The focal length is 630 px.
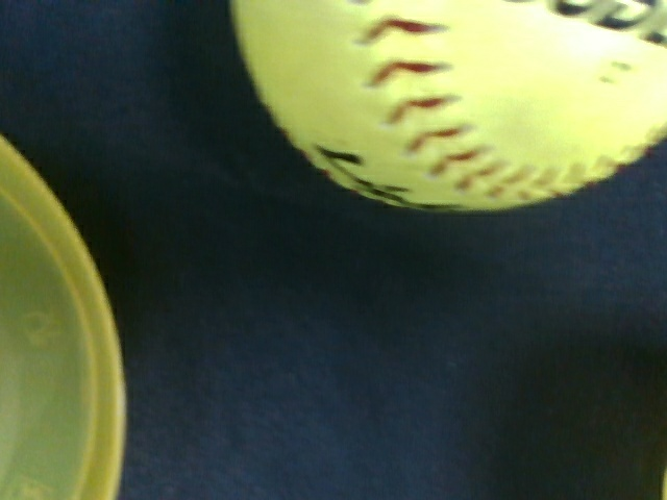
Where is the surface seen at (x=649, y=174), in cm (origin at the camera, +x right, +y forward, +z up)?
(8.6, 17.5, 2.1)

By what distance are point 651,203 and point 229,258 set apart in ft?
0.385

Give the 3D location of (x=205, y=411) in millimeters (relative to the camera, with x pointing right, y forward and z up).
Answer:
(-36, 178, -45)

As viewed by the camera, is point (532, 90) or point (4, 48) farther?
point (4, 48)

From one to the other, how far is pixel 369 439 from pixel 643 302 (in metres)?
0.084

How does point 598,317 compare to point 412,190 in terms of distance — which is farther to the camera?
point 598,317

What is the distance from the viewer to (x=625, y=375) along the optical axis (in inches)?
6.92

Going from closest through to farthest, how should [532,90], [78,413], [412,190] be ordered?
1. [532,90]
2. [412,190]
3. [78,413]

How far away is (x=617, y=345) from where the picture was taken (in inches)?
6.92

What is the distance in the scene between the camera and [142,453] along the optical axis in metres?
0.178

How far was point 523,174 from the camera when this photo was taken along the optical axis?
4.23 inches

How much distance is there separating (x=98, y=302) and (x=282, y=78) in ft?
0.267

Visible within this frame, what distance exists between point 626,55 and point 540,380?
0.106 meters

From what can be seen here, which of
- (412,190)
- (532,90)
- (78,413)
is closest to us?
(532,90)

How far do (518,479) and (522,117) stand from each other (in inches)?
4.61

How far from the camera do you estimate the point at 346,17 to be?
0.307 feet

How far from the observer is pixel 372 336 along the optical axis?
177mm

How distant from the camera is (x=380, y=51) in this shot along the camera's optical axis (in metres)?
0.094

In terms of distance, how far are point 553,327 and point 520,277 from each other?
0.054 ft

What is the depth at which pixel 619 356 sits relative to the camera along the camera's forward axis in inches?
6.92

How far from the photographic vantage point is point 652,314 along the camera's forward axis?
0.176 meters

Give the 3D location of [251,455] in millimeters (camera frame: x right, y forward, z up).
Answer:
(-23, 177, -57)

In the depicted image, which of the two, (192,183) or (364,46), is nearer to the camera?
(364,46)
